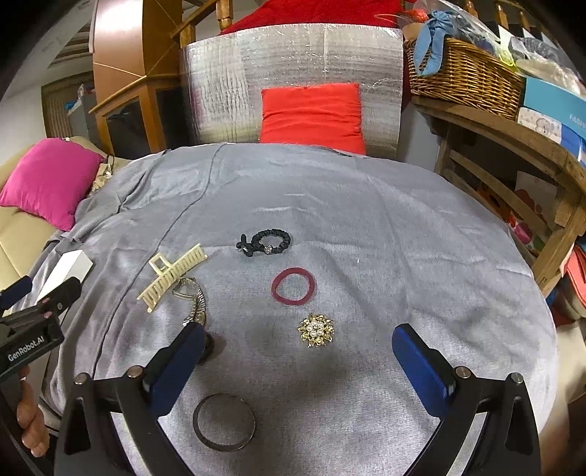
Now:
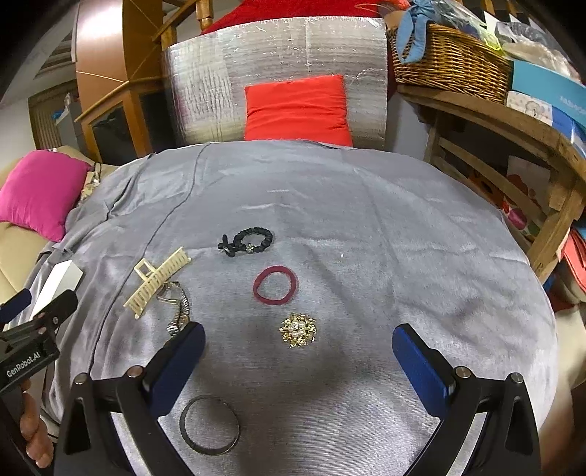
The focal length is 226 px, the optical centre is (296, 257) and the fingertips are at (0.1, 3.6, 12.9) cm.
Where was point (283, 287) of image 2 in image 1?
[301, 289]
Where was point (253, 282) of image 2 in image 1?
[271, 282]
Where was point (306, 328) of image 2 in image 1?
[324, 328]
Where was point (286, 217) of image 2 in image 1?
[303, 221]
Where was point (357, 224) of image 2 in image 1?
[371, 232]
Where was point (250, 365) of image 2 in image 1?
[268, 363]
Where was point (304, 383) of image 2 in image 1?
[321, 382]
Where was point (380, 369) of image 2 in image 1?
[395, 369]
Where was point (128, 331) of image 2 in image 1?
[139, 324]
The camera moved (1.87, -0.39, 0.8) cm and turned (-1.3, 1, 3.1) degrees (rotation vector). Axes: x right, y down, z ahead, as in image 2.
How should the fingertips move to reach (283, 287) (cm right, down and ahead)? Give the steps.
Match in image 1: (301, 289)
Lens distortion: small
Corrected for the turn = (301, 289) rotated by (1.3, -1, -3.1) degrees = (299, 284)
Parallax in x = 299 − 283 = 16 px
Pixels from centre = 299 − 296 = 3 px
Depth = (focal length × move right − pixels from centre × move ahead) / parallax = (226 × 1.87 − 3 × 0.8) / 16 = (422.62 − 2.4) / 16 = 420.22 / 16 = 26.3 cm
Right of the camera = (x − centre x) × depth / focal length = (283 − 296) × 26.3 / 226 = -1.5 cm
Down from the camera = (y − centre y) × depth / focal length = (287 − 257) × 26.3 / 226 = 3.5 cm
From the fingertips = (right, down, depth) − fingertips = (-1.5, 3.5, 26.3) − (0.1, 3.6, 12.9) = (-1.6, -0.1, 13.4) cm
Between the fingers? no
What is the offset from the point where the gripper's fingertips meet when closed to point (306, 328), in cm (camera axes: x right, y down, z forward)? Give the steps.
Match in image 1: (324, 328)
Lens distortion: too large to triangulate
Depth by eye ≈ 21.8 cm
Right of the camera ≈ 1.0 cm
Down from the camera ≈ 7.1 cm
From the fingertips = (right, down, depth) − fingertips = (1.0, 7.1, 21.8) − (0.1, 3.6, 12.9) = (0.9, 3.5, 8.9) cm
Between the fingers? no
